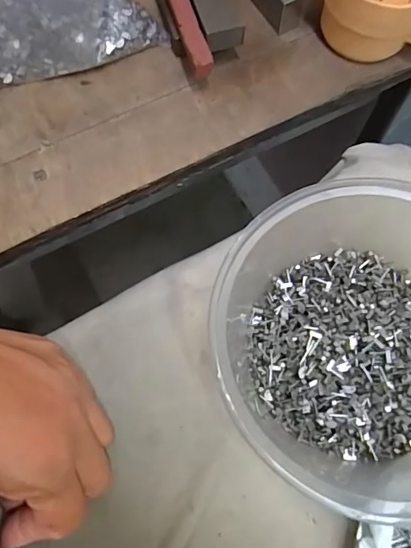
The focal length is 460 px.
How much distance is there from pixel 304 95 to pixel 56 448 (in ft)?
0.773

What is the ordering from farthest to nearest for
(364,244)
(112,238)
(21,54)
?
(112,238) > (21,54) > (364,244)

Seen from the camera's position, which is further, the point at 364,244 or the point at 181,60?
the point at 181,60

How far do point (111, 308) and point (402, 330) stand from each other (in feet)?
0.533

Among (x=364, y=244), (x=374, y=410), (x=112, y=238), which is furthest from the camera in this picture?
(x=112, y=238)

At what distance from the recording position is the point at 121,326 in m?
0.270

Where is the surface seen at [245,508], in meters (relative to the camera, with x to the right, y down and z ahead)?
(0.020, 0.116, 0.235)

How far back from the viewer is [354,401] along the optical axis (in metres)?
0.227

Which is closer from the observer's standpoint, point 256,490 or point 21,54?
point 256,490

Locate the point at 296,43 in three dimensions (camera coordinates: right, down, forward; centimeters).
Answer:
(6.0, -15.3, 29.5)

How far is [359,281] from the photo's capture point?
0.791 feet

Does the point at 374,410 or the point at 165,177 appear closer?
the point at 374,410

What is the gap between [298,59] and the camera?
0.290 metres

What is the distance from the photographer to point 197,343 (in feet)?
0.852

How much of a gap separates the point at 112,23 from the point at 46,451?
9.64 inches

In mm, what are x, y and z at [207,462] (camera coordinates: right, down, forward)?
(1, 95, 239)

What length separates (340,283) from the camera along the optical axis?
239 mm

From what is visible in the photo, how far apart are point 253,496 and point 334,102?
232mm

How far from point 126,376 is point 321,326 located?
0.109 metres

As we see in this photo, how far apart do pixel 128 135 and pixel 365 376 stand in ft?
0.621

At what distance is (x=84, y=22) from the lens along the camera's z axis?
0.280 meters

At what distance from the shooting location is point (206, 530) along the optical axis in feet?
0.759

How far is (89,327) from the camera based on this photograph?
0.893 ft
